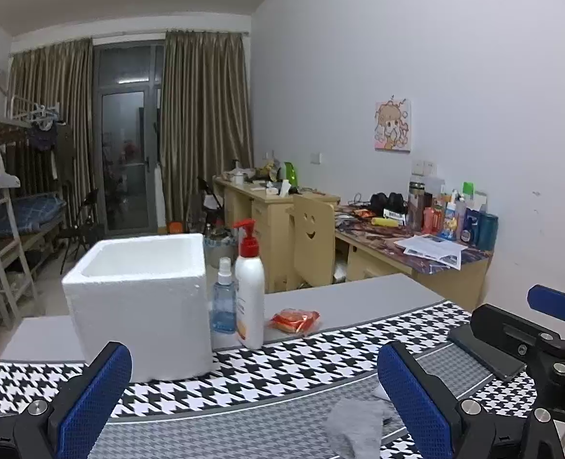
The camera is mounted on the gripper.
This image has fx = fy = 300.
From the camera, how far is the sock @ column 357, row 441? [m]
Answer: 0.236 meters
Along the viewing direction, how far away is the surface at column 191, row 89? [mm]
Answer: 3413 millimeters
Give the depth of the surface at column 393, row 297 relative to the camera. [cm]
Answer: 63.0 centimeters
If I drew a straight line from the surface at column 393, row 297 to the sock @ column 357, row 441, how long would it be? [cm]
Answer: 43.4 centimeters
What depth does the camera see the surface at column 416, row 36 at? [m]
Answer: 1.262 meters
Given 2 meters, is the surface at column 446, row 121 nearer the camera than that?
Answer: yes
